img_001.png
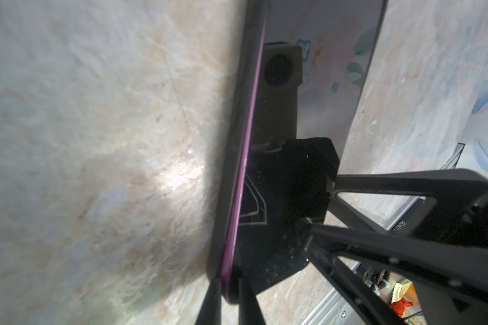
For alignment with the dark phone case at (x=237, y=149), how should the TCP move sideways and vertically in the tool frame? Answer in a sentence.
The move is 5 millimetres right and 58 millimetres up.
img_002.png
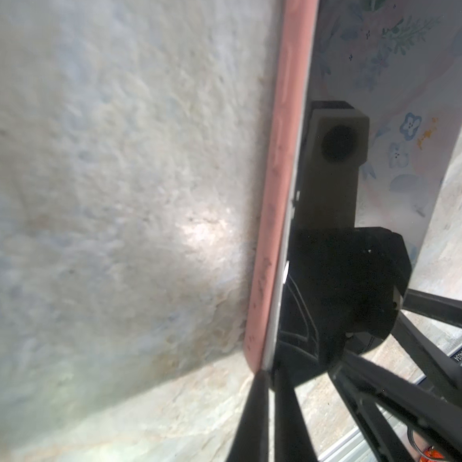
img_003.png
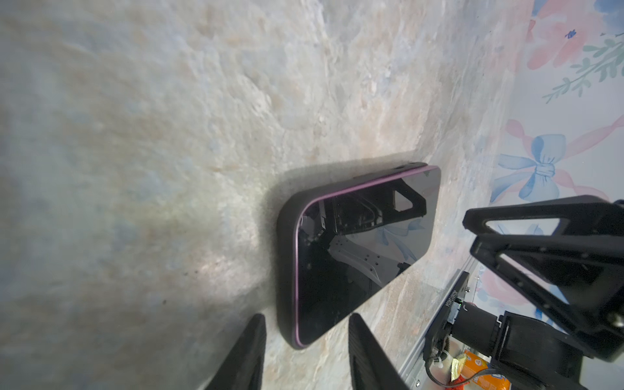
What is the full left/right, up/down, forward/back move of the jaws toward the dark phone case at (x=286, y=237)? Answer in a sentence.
Head 7 millimetres left, 36 millimetres up and 11 millimetres forward.
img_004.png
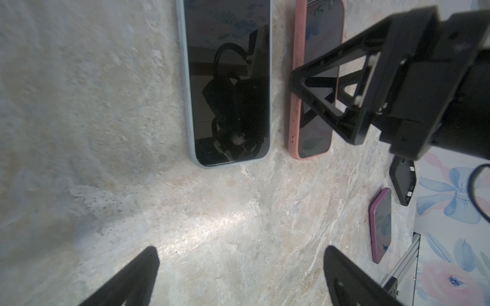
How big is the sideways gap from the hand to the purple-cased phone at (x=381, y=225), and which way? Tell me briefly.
283 millimetres right, approximately.
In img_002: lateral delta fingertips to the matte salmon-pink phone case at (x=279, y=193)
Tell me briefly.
Around 4 millimetres right.
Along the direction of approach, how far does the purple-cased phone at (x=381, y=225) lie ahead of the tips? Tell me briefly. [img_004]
180 millimetres ahead.
